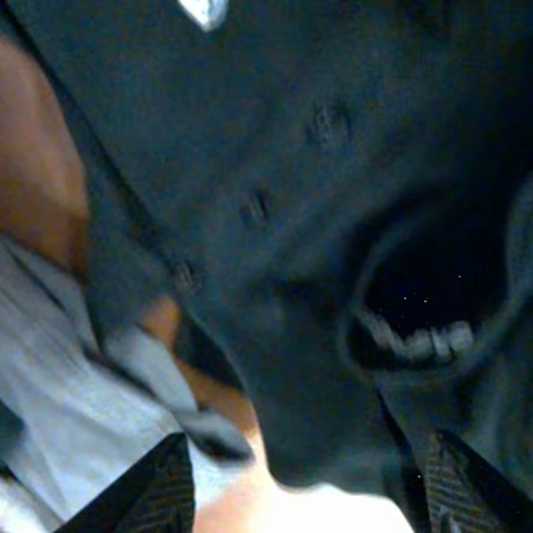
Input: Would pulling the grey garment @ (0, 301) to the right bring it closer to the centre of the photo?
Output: yes
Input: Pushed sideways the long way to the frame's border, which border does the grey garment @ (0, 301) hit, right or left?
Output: right
